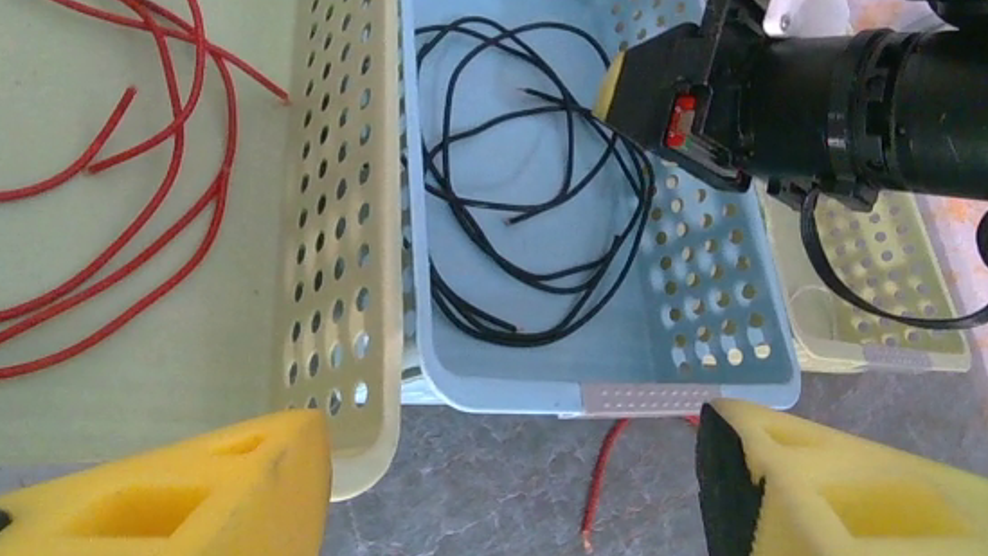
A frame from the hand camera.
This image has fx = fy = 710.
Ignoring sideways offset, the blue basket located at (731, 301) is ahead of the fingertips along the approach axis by 23.0 cm.
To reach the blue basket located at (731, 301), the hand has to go right.
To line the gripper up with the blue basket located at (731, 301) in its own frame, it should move 11.1 cm to the right and 14.3 cm down.
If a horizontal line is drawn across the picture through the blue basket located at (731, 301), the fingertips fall below it.
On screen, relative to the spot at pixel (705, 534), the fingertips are higher.
